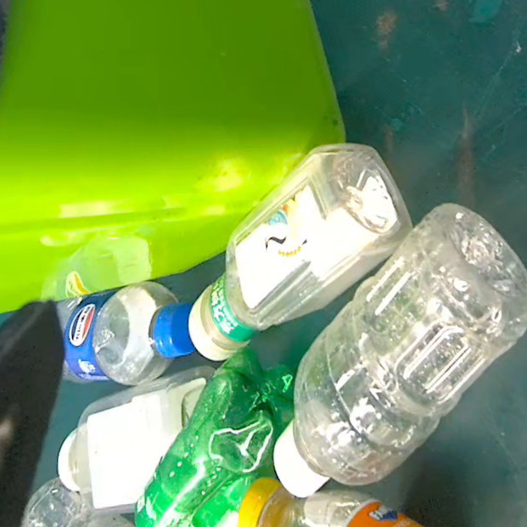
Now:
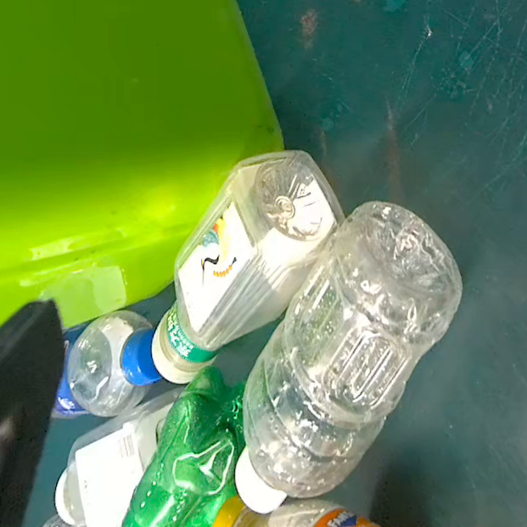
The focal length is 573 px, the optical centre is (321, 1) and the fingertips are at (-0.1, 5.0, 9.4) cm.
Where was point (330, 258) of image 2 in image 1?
[413, 252]
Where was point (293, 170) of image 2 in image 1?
[362, 163]
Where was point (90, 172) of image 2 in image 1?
[180, 136]
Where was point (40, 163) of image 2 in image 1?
[139, 119]
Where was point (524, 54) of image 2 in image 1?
out of view
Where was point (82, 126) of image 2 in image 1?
[176, 90]
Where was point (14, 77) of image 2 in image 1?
[121, 33]
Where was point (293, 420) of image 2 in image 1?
[356, 405]
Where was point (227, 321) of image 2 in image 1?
[285, 301]
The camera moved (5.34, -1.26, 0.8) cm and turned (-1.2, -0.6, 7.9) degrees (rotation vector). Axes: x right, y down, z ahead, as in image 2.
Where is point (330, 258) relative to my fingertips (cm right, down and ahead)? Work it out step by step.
In image 1: (413, 252)
Lens distortion: small
With the camera's turn undone = (413, 252) rotated by (1.2, 0.6, -7.9) degrees = (451, 223)
Shift in x = 451 - 330 = 121 px
Pixels from centre = 451 - 321 = 130 px
Depth = (focal length * move right - pixels from centre * move ahead) / shift = (573 * 5.34 - 130 * 0.8) / 121 = (3059.82 - 104) / 121 = 2955.82 / 121 = 24.4 cm
Right of the camera: about 0.4 cm
Down from the camera: about 10.4 cm
Offset = (right, down, depth) - fingertips = (0.4, 10.4, 24.4) - (-0.1, 5.0, 9.4) = (0.5, 5.4, 15.0) cm
Between the fingers? no
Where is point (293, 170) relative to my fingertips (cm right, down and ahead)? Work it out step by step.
In image 1: (362, 163)
Lens distortion: small
With the camera's turn undone = (362, 163) rotated by (1.2, 0.6, -7.9) degrees = (389, 143)
Shift in x = 389 - 293 = 96 px
Pixels from centre = 389 - 321 = 68 px
Depth = (focal length * move right - pixels from centre * move ahead) / shift = (573 * 5.34 - 68 * 0.8) / 96 = (3059.82 - 54.4) / 96 = 3005.42 / 96 = 31.3 cm
Right of the camera: about -1.5 cm
Down from the camera: about 8.7 cm
Offset = (right, down, depth) - fingertips = (-1.5, 8.7, 31.3) - (-0.1, 5.0, 9.4) = (-1.4, 3.7, 21.9) cm
Between the fingers? no
